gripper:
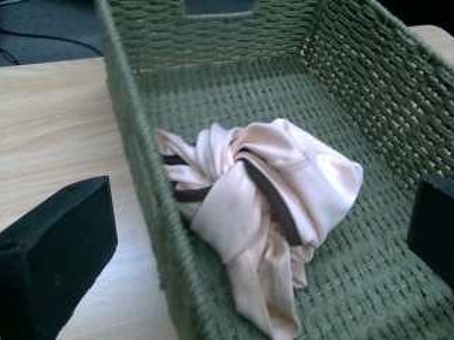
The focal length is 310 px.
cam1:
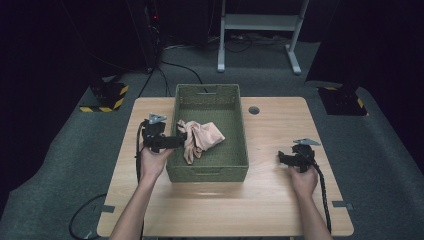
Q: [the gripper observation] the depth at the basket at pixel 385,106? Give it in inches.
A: The estimated depth of the basket at pixel 385,106 from the camera is 12 in.
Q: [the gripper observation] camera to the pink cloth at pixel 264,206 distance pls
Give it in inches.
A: Along the camera's viewing axis, the pink cloth at pixel 264,206 is 8 in out.
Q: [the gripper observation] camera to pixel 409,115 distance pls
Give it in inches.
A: Seen from the camera, pixel 409,115 lies at a depth of 11 in.
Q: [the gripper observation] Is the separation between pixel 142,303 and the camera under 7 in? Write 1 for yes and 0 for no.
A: 0
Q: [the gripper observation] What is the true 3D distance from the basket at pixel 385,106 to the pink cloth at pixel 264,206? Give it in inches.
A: The straight-line distance between the basket at pixel 385,106 and the pink cloth at pixel 264,206 is 7 in.
